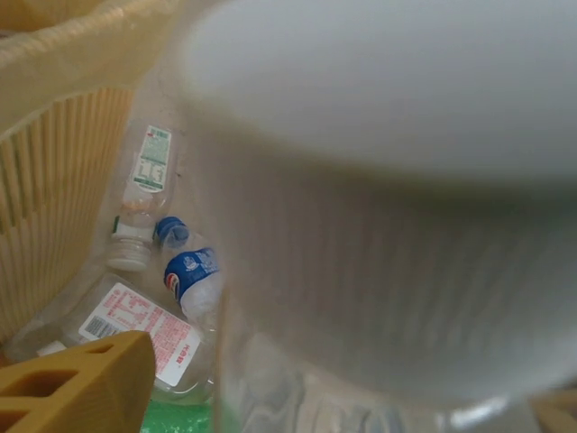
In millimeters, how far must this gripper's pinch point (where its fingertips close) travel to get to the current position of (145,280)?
301

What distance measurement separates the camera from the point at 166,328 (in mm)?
313

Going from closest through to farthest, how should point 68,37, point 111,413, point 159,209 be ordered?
1. point 111,413
2. point 68,37
3. point 159,209

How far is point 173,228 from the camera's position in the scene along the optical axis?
0.38 metres

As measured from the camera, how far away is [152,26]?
4.90 inches

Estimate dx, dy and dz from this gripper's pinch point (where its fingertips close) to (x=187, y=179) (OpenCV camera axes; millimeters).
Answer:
(-127, -80, 365)

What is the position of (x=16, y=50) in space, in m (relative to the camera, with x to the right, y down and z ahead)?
(-0.067, -0.041, 0.088)

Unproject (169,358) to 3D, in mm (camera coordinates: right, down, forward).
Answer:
(-100, 125, 302)

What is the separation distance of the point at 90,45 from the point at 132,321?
0.26m

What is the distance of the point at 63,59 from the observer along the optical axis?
9.8 centimetres

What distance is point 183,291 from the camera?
0.32 meters

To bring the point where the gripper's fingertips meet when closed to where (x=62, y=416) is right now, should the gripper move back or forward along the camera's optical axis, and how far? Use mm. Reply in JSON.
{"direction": "back", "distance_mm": 34}

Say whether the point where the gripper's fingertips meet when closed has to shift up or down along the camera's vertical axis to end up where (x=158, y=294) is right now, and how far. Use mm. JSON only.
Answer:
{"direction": "down", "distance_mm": 46}

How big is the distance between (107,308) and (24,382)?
0.834ft

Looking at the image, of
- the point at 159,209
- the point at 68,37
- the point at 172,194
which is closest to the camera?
the point at 68,37

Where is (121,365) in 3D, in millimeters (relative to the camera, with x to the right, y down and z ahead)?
(-37, 34, 78)

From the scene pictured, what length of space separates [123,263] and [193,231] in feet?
0.33

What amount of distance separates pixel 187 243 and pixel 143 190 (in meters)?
0.07

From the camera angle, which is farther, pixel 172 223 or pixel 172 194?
pixel 172 194

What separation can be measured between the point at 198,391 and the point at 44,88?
0.951 feet

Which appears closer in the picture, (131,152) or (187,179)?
(131,152)

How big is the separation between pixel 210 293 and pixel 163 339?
58 mm

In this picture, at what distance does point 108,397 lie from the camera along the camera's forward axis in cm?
7.3

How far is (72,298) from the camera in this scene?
0.30 metres

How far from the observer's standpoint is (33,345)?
0.934 ft

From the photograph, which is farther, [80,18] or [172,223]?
[172,223]

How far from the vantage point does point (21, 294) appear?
22.7cm
